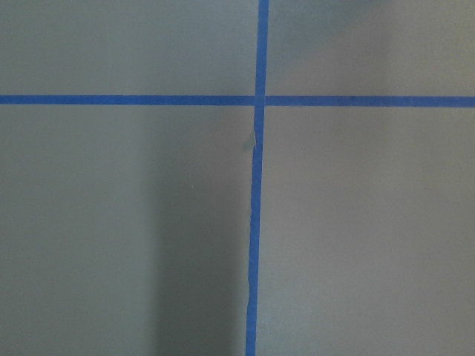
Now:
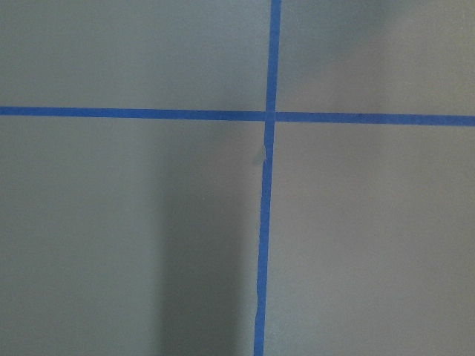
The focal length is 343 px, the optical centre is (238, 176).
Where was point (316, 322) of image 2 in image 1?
[309, 312]
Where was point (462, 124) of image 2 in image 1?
[459, 106]
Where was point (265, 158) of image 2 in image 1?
[255, 144]
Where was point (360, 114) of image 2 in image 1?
[352, 97]
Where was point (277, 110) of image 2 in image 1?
[266, 93]
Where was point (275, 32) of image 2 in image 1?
[264, 12]
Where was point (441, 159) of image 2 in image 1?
[437, 142]
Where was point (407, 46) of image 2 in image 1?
[401, 25]
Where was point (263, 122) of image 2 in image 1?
[252, 107]
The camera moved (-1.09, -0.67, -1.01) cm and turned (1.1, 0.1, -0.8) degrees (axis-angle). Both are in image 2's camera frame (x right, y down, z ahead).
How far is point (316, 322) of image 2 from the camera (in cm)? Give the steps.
Match in image 1: (309, 312)
Lens distortion: small
With the camera's turn undone = (309, 312) rotated by (-1.1, -0.1, 0.8) degrees = (307, 321)
Shift in x = 307 - 316 = -9 px, too small to triangulate
Depth ≈ 34.1 cm
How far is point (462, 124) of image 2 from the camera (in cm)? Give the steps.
Match in image 1: (459, 106)
Lens distortion: small
With the camera's turn undone = (459, 106) rotated by (-1.1, -0.1, 0.8) degrees = (458, 116)
Shift in y = 116 - 124 = -8 px, too small to triangulate
Depth ≈ 32.4 cm
